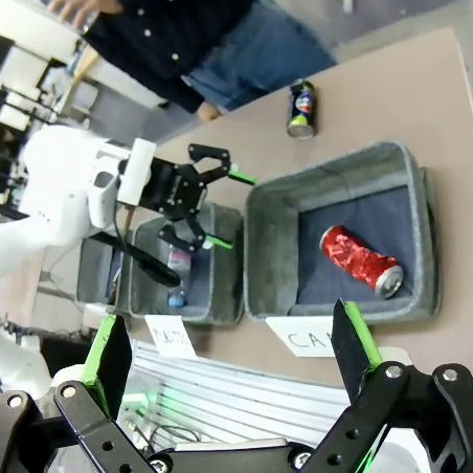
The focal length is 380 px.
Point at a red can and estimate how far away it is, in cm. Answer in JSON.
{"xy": [347, 252], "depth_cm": 52.0}
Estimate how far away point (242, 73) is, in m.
0.962
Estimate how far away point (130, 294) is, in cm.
85.5
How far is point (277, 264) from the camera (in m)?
0.637
